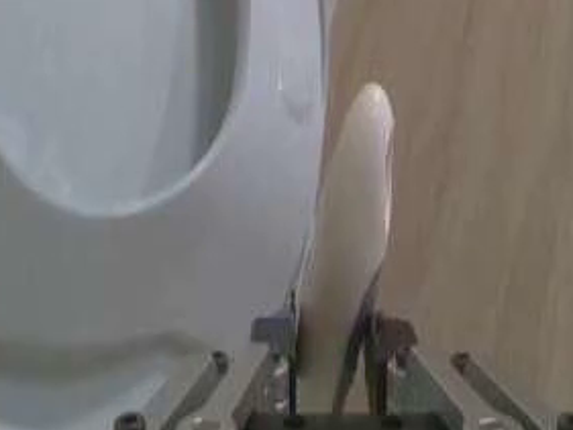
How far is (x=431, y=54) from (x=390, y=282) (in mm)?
234

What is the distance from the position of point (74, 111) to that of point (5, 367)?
0.431ft

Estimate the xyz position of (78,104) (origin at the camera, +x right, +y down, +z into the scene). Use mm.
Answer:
(-145, -58, 454)

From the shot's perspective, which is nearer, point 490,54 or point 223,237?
point 223,237

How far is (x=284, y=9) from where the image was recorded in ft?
1.65

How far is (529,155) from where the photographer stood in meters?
0.71

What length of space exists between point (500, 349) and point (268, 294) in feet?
1.05

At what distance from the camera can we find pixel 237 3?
0.49 metres

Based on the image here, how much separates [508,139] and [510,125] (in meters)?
0.01

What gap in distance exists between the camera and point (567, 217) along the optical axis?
2.173 ft

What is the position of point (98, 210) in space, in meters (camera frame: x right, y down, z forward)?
(-0.114, -0.003, 0.399)

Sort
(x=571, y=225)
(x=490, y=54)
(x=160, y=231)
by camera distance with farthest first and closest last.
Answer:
(x=490, y=54) > (x=571, y=225) > (x=160, y=231)

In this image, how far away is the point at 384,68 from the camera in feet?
2.99

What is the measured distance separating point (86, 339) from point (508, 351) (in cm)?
43.4

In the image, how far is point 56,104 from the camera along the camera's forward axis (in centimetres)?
44.3

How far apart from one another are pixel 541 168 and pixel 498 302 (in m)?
0.12

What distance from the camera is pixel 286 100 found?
47.9 cm

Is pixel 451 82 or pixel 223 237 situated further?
pixel 451 82

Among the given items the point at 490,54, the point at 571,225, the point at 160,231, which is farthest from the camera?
the point at 490,54

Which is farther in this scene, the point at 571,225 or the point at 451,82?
the point at 451,82

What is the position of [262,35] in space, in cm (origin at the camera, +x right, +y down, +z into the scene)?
(-2.0, -9.9, 47.6)

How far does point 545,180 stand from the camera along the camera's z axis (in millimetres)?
691

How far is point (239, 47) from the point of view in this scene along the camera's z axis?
18.60 inches
